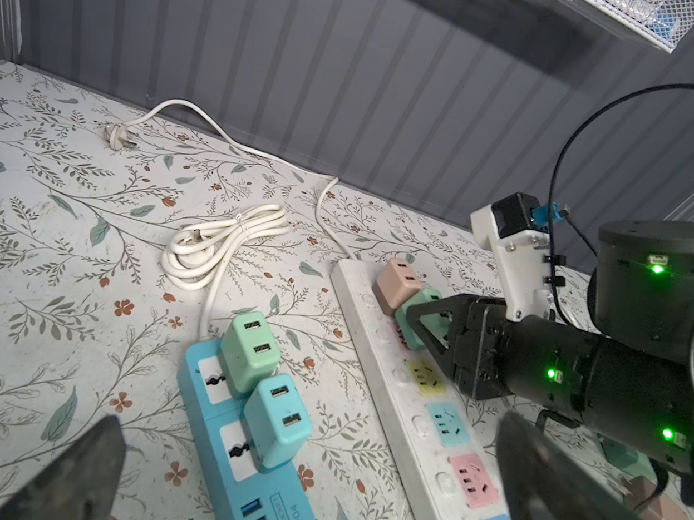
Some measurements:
Relative to the blue power strip, is the gripper on the left side? Write 1 for yes and 0 for no.
0
Should the gripper move to the right or to the left in order to line up with the mint charger seen at (252,350)?
Left.
To get to the blue power strip, what vertical direction in the photo does the mint charger seen at (252,350) need to move in?
Down.
Image-space vertical direction needed to move the blue power strip onto the teal charger seen at (280,419): up or down?
Up.
Would the gripper be moving away from the teal charger seen at (280,419) if it shifted to the right? Write 1 for yes and 0 for no.
1
